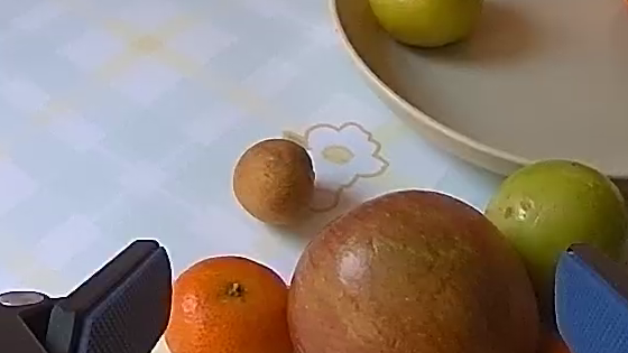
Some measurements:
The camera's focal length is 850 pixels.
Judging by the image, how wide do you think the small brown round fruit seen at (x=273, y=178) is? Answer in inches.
1.0 in
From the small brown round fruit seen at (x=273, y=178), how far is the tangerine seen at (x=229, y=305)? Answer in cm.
5.6 cm
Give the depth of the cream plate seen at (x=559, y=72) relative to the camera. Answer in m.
0.339 m
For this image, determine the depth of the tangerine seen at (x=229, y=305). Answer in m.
0.213 m
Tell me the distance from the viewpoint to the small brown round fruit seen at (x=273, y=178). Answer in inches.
10.3 in
